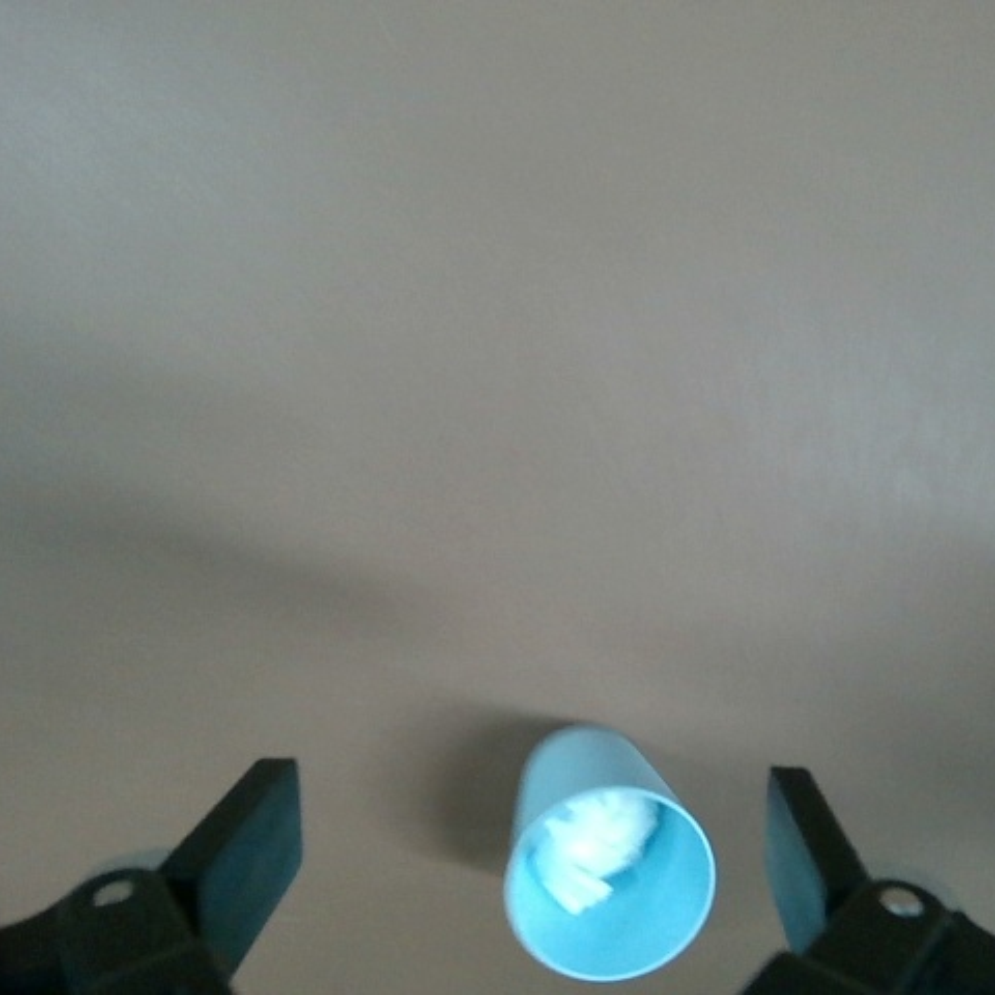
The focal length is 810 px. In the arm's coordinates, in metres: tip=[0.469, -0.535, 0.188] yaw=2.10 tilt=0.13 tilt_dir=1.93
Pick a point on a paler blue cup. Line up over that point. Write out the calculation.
Paler blue cup: pixel (631, 933)
Spot straight below the gripper: (505, 602)
Gap right in the image ≈ 0.047 m
Gap up in the image ≈ -0.137 m
Image right, in the arm's axes = (cos(yaw), sin(yaw)) = (cos(2.10), sin(2.10)) = (-0.505, 0.863)
Image up, in the arm's axes = (-sin(yaw), cos(yaw)) = (-0.863, -0.505)
Move = gap right * image right + gap up * image up = 0.047 * (-0.505, 0.863) + (-0.137) * (-0.863, -0.505) = (0.094, 0.110) m
New position = tip + move = (0.469, -0.535) + (0.094, 0.110) = (0.563, -0.425) m
Distance to move = sqrt(0.094^2 + 0.110^2) = 0.145 m
Already lined up (within 0.02 m)? 0.145 >= 0.02, so no
